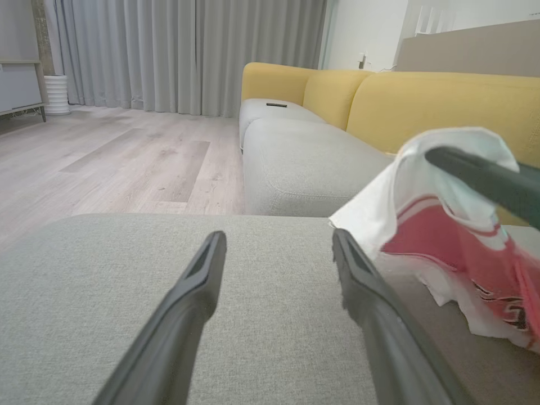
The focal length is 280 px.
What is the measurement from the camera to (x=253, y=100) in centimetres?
237.6

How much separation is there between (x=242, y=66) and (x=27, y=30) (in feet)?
6.943

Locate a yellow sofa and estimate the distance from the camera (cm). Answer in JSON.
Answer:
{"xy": [480, 107], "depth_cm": 75.5}

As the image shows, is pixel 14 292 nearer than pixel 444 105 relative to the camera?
Yes

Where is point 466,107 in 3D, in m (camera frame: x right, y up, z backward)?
(0.585, 0.284, -0.802)

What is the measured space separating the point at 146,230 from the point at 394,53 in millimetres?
1942

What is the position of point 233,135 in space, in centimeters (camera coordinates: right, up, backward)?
(-35.1, 63.9, -268.7)

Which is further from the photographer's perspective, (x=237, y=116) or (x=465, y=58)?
(x=237, y=116)

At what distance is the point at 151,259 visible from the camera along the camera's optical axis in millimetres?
331

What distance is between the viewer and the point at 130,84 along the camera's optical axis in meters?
3.367

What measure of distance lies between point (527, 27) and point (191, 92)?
3.257m

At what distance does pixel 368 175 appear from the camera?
30.65 inches

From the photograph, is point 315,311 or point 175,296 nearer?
point 175,296

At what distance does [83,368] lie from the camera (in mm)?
205

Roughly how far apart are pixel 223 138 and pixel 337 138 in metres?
1.553

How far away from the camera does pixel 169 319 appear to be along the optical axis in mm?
68

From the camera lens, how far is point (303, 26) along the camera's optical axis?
332.4 cm

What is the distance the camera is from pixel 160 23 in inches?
123.87

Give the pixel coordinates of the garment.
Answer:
(458, 236)
